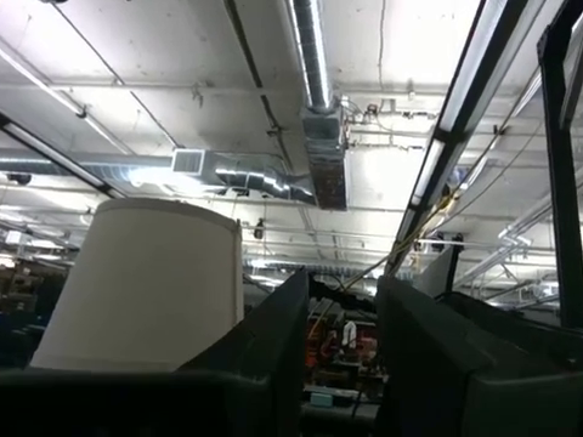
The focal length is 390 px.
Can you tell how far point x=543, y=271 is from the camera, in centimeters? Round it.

514 centimeters.

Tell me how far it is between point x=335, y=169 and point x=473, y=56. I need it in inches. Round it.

72 inches.

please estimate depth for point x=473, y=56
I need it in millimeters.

1952 millimeters.

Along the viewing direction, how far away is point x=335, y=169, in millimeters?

3686 millimeters.

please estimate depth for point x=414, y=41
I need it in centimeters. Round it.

255 centimeters.

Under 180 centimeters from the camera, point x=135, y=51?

Nope.

